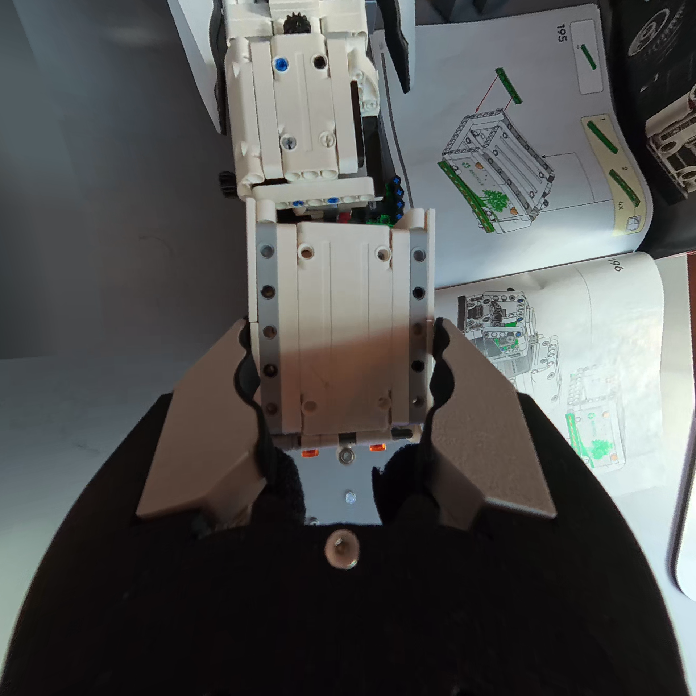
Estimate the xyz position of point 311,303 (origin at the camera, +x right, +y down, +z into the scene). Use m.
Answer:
(-0.015, -0.018, 0.120)

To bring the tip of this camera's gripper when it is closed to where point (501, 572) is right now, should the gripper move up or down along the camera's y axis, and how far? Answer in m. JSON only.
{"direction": "down", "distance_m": 0.051}

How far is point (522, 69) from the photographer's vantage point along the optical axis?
0.727 ft

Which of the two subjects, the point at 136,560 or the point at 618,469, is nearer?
the point at 136,560

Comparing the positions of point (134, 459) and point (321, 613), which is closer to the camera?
point (321, 613)

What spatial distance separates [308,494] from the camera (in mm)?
225

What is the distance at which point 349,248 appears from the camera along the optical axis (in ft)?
0.394

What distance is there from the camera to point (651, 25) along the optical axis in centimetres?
19.7

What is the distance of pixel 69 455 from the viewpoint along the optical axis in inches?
8.44

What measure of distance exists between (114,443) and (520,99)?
0.399 m

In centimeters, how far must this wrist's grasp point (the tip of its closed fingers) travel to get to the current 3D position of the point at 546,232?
17.3

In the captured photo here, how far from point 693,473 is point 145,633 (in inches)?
14.70

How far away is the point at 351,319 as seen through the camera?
123mm

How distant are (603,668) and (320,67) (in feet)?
0.618

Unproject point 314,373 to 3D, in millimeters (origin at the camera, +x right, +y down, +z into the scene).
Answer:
(-14, 11, 123)

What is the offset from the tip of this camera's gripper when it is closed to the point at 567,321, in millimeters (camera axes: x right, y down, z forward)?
(161, -4, 61)

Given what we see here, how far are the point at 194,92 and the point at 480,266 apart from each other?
0.247 metres

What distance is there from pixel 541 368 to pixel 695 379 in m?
0.142

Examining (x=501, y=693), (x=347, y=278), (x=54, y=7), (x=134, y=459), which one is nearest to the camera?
(x=501, y=693)

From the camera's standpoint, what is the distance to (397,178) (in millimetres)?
204

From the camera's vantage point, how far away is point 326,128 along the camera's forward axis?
0.407 feet

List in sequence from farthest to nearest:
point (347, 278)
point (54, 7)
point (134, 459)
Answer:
point (54, 7), point (347, 278), point (134, 459)

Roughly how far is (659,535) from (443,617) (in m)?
0.333

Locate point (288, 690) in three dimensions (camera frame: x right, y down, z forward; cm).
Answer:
(-0.7, 4.3, 3.7)

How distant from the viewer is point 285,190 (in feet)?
0.422

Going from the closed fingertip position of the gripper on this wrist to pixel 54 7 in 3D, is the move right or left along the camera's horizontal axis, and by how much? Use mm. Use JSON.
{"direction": "left", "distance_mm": 208}

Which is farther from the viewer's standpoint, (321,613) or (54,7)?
(54,7)
